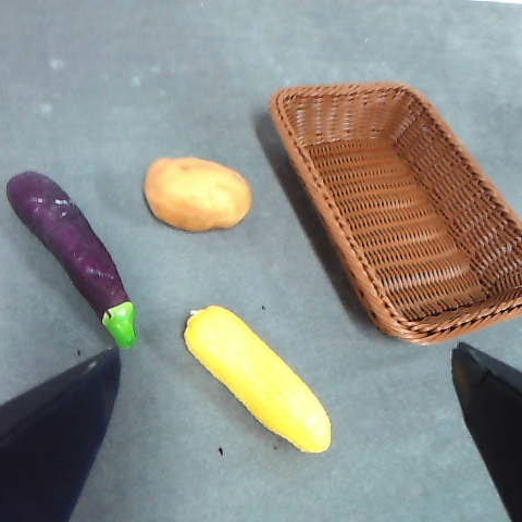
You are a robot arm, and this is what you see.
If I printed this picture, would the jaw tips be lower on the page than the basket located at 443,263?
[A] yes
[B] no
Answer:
[A]
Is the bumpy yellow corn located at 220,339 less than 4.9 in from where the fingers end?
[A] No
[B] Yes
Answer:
[A]
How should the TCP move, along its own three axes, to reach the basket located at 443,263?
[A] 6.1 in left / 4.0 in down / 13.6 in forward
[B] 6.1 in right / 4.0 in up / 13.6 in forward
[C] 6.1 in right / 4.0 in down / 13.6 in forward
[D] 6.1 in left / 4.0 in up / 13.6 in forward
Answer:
[C]
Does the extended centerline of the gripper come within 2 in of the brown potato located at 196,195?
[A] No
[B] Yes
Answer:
[A]
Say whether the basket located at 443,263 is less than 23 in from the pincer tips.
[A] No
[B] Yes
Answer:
[B]
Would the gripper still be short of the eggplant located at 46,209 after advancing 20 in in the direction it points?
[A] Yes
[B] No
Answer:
[B]
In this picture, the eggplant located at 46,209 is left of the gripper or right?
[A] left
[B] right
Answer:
[A]
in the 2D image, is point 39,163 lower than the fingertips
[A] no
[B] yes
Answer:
[A]
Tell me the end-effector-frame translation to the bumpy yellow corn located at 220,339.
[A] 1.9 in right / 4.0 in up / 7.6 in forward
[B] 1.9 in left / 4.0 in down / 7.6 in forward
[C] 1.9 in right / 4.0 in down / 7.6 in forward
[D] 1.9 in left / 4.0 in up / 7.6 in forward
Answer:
[B]
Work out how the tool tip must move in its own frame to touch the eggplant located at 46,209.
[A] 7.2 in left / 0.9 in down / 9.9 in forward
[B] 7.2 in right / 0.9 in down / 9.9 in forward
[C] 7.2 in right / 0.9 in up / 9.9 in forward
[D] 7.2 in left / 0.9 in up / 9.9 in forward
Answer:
[A]
